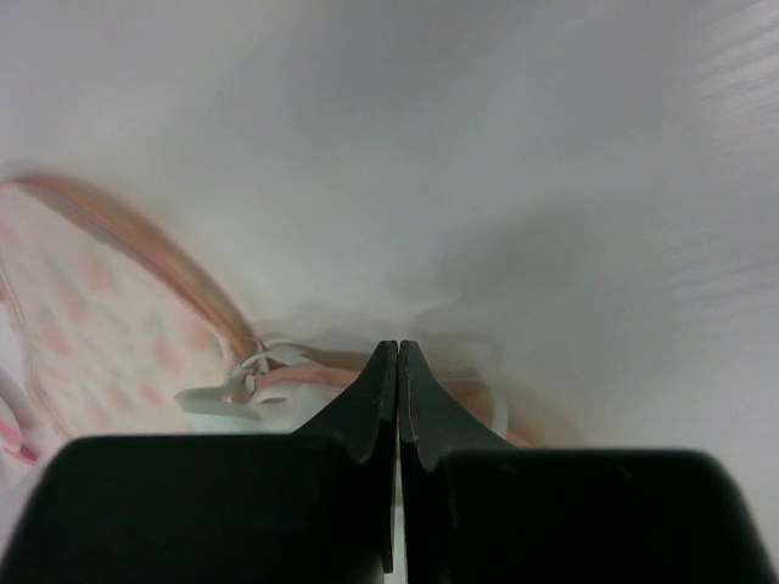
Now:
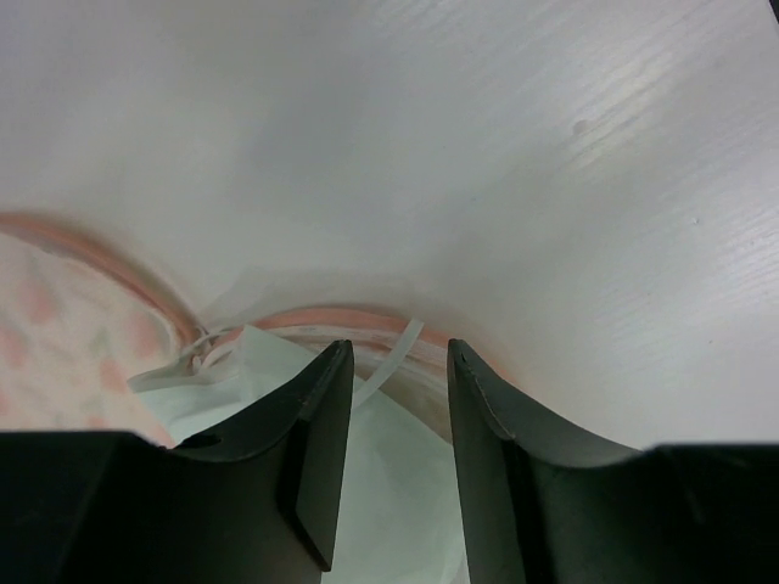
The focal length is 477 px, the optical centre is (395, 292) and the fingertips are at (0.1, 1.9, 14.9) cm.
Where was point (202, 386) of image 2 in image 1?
[253, 421]
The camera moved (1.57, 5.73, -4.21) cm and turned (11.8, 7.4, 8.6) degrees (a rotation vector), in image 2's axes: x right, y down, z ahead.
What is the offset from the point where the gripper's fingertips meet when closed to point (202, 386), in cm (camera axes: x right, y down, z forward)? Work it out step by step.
Match in image 1: (253, 421)
Lens distortion: small
Corrected for the turn = (253, 421) rotated by (-11.8, -7.4, -8.6) degrees = (199, 572)
Shift in y = 572 - 386 = 186 px
Pixels from centre = 572 - 292 = 280 px
Depth = (focal length × move down - pixels from centre × move ahead) / shift = (477 × 5.73 - 280 × (-4.21)) / 186 = (2733.21 - (-1178.8)) / 186 = 3912.01 / 186 = 21.0 cm
Right of the camera = (x - centre x) × depth / focal length = (202 - 395) × 21.0 / 477 = -8.5 cm
Down from the camera = (y - centre y) × depth / focal length = (386 - 292) × 21.0 / 477 = 4.1 cm
Offset = (right, down, depth) - fingertips = (-8.5, 4.1, 21.0) - (0.1, 1.9, 14.9) = (-8.6, 2.2, 6.1) cm
Between the fingers? no
